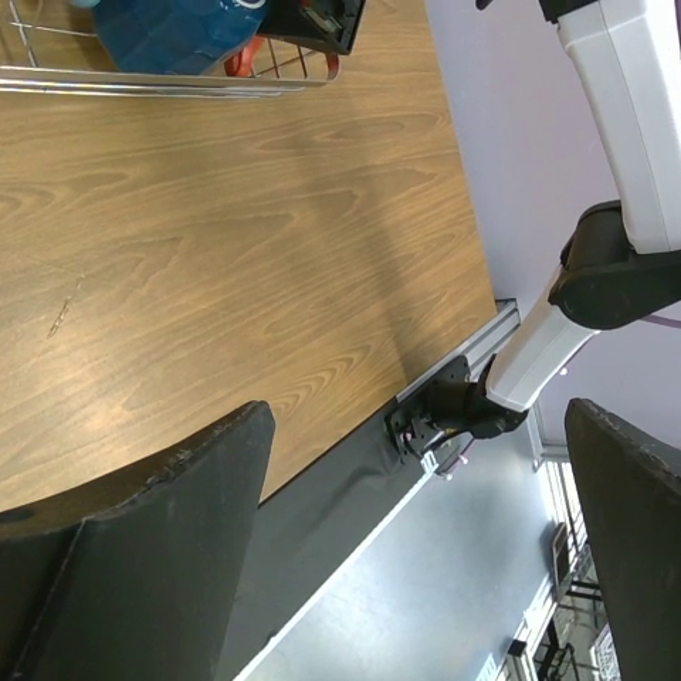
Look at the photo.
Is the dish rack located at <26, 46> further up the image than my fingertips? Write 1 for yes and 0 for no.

1

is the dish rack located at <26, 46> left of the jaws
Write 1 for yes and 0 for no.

1

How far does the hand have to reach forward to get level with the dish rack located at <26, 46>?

324 mm

